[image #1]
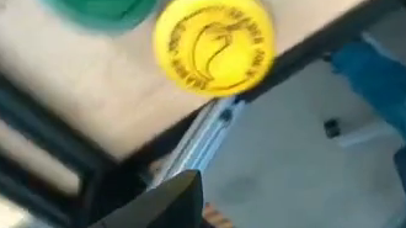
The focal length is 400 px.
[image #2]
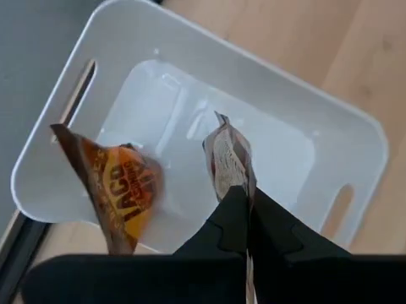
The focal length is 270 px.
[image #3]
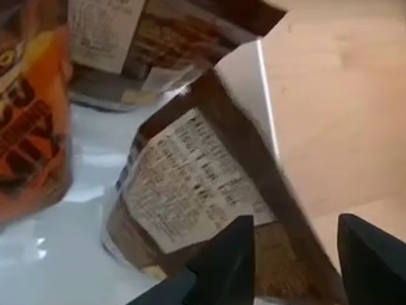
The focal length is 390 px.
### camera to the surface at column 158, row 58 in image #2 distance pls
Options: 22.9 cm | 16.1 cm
22.9 cm

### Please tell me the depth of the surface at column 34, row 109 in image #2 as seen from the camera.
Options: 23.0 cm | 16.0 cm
23.0 cm

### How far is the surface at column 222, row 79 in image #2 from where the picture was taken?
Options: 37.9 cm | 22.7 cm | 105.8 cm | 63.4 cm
22.7 cm

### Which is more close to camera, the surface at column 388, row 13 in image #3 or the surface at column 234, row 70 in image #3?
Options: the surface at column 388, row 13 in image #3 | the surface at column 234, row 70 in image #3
the surface at column 234, row 70 in image #3

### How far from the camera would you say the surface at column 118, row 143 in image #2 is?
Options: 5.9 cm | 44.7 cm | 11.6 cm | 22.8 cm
22.8 cm

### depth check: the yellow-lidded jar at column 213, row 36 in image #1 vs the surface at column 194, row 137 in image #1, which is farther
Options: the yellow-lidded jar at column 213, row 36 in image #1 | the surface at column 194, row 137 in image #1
the surface at column 194, row 137 in image #1

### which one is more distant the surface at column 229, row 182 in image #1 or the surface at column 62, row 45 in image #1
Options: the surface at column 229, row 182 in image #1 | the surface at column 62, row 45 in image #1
the surface at column 229, row 182 in image #1

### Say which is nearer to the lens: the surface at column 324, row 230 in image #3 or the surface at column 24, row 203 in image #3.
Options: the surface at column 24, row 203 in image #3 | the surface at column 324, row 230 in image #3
the surface at column 24, row 203 in image #3

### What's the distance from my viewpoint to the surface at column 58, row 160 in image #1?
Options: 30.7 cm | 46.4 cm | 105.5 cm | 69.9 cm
30.7 cm

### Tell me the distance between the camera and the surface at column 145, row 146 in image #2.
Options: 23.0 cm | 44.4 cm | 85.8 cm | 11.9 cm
23.0 cm

